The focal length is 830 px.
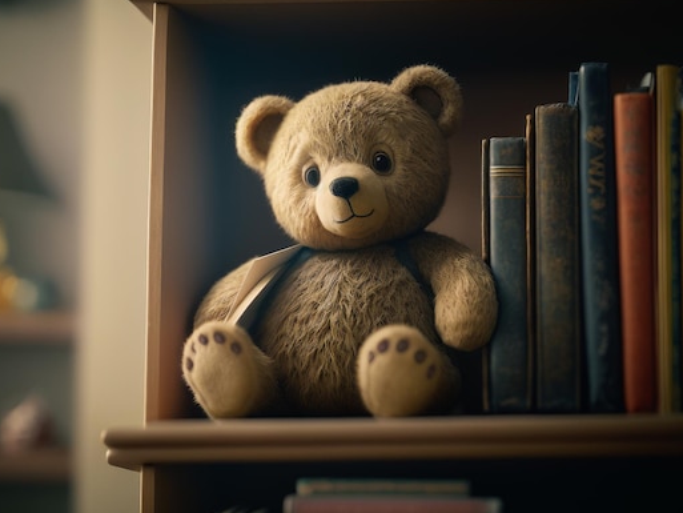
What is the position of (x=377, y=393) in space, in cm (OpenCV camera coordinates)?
(3, 11, 70)

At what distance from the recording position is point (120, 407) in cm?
116

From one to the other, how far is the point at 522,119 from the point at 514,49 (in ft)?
0.30

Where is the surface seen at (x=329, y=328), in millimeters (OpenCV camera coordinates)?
(-11, 69, 794)

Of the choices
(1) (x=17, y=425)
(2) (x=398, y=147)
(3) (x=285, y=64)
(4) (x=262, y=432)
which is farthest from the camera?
(1) (x=17, y=425)

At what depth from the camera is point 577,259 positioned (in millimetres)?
746

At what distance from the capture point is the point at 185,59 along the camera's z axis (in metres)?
0.87

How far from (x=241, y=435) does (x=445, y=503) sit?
18 centimetres

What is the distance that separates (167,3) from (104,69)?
422mm

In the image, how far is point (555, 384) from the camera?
73 centimetres

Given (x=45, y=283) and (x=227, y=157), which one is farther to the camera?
(x=45, y=283)

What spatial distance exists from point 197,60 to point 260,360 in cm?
35

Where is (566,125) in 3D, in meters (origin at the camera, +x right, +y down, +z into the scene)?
(0.20, -0.12, 0.76)

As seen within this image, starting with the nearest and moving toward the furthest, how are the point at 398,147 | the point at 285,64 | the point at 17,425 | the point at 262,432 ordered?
the point at 262,432, the point at 398,147, the point at 285,64, the point at 17,425

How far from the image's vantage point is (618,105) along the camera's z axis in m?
0.75

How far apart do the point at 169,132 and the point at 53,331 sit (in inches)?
35.9

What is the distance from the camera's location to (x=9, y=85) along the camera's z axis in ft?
5.43

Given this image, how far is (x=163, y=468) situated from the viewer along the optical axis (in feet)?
2.50

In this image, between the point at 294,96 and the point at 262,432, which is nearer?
the point at 262,432

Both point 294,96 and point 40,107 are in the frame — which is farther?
point 40,107

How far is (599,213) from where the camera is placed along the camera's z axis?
74cm

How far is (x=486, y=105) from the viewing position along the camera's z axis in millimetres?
1023

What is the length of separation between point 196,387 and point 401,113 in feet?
1.10
